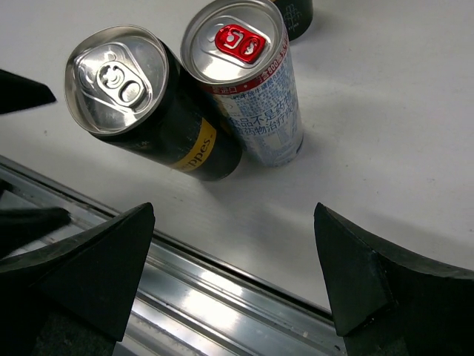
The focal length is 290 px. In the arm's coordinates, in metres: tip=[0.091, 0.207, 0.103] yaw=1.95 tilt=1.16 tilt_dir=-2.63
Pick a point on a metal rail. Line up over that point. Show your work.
Metal rail: at (223, 297)
Going straight down, the gripper lands at: (271, 228)
Error right in the picture ≈ -0.040 m
Error up in the picture ≈ -0.055 m
Picture right, in the arm's axes = (cos(yaw), sin(yaw)) = (cos(1.95), sin(1.95)) = (-0.370, 0.929)
Picture up, in the arm's axes = (-sin(yaw), cos(yaw)) = (-0.929, -0.370)
Move = error right × picture right + error up × picture up = -0.040 × (-0.370, 0.929) + (-0.055) × (-0.929, -0.370) = (0.066, -0.017) m
New position = tip + move = (0.091, 0.207) + (0.066, -0.017) = (0.157, 0.190) m
Length of the move = √(0.066² + (-0.017)²) = 0.068 m
Lined up before the move (within 0.02 m)? 0.068 ≥ 0.02, so no
